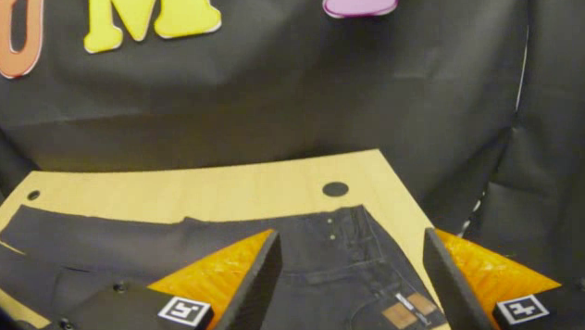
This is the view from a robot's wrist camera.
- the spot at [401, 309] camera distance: 0.304 metres
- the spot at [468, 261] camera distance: 0.099 metres
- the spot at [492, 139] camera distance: 0.677 metres
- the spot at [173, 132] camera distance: 0.638 metres
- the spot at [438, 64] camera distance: 0.571 metres
